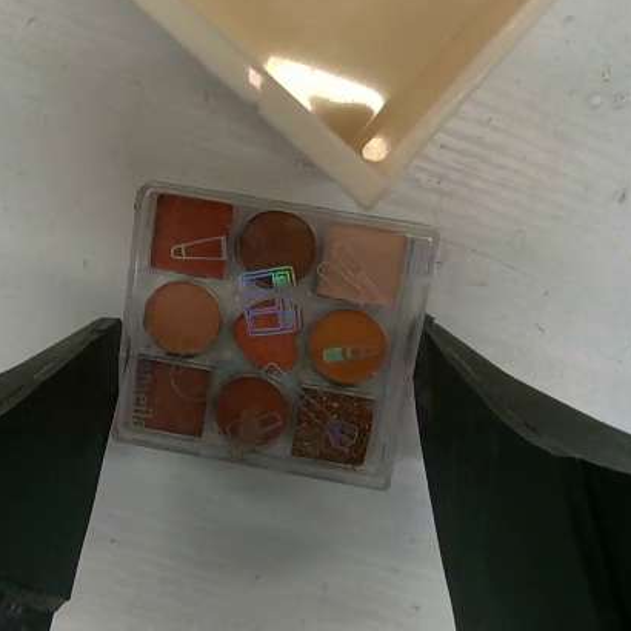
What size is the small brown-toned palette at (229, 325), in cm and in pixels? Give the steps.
Real size: about 7.1 cm
Edges: (127, 307), (413, 359)
Size in pixels = sqrt((413 - 127)^2 + (359 - 307)^2) = 291 px
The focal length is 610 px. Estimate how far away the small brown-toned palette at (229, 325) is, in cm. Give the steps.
Depth = focal length * real size / size in pixels = 610 * 7.1 / 291 = 14.9 cm
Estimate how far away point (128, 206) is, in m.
0.150
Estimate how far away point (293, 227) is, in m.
0.141
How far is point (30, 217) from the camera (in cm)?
15.1
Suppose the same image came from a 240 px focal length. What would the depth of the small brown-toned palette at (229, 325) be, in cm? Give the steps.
Depth = focal length * real size / size in pixels = 240 * 7.1 / 291 = 5.9 cm
